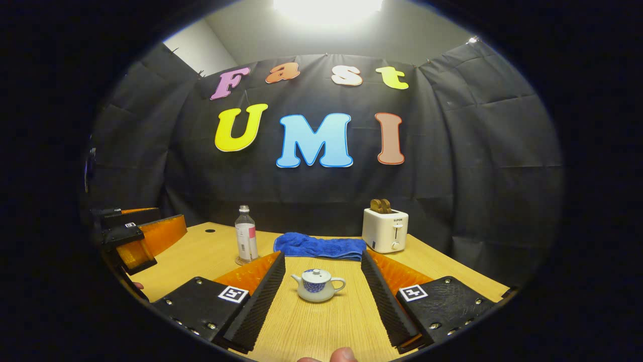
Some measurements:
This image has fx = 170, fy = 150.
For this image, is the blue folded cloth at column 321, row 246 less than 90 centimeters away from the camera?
Yes.
